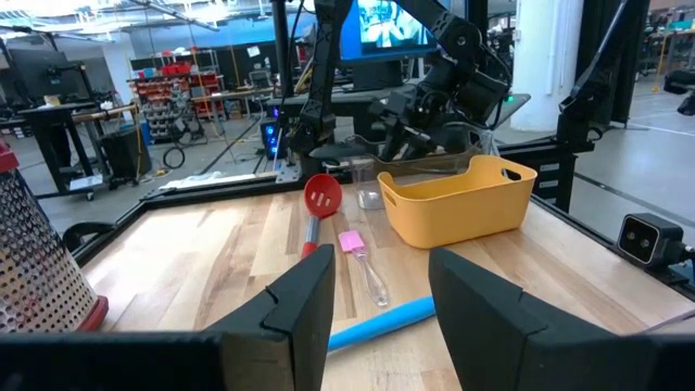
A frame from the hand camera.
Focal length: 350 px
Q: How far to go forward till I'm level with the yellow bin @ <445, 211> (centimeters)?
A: 33.3 cm
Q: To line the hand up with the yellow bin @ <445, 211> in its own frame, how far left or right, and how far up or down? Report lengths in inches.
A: 4.5 in to the right and 4.6 in down
